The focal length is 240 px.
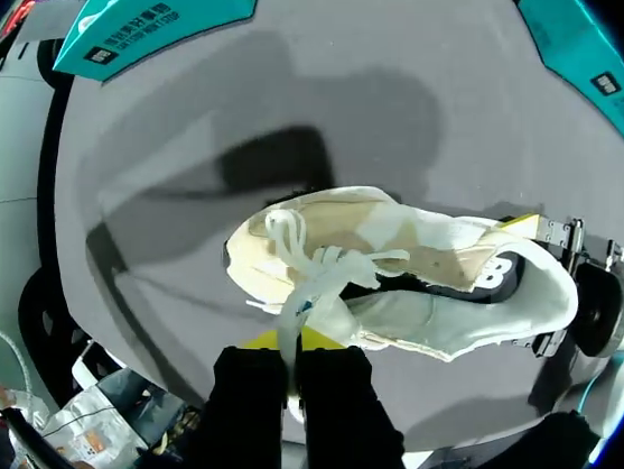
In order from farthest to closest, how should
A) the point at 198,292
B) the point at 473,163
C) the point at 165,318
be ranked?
the point at 165,318 → the point at 198,292 → the point at 473,163

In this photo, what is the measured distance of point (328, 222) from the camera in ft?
0.603

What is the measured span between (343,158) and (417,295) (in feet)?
0.454

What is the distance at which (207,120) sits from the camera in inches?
9.13

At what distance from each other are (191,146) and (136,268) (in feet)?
0.683

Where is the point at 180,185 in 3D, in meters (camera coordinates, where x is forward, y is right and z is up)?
(0.251, -0.157, 0.059)

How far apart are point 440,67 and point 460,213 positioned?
0.503 ft

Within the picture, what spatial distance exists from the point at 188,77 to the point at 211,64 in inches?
1.44

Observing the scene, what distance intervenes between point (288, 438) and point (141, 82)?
2.052ft

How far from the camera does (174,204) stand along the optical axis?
0.840 feet

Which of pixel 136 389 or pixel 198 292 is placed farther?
pixel 136 389

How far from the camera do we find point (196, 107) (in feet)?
0.762

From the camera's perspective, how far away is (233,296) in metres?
0.256

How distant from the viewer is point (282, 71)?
207 mm

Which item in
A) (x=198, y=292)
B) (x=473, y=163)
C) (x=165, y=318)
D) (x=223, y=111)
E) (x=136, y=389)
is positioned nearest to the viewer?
(x=473, y=163)

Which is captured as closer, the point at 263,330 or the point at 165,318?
the point at 263,330

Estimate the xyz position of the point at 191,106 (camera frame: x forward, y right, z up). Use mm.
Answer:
(234, -147, 159)

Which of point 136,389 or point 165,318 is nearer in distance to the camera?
point 165,318

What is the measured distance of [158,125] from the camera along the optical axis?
0.247 metres

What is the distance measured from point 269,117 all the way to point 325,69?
7.8cm

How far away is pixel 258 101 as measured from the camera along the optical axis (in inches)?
8.56

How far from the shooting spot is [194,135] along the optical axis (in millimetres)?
238

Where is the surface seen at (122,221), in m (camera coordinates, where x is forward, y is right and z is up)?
(0.284, -0.295, 0.022)
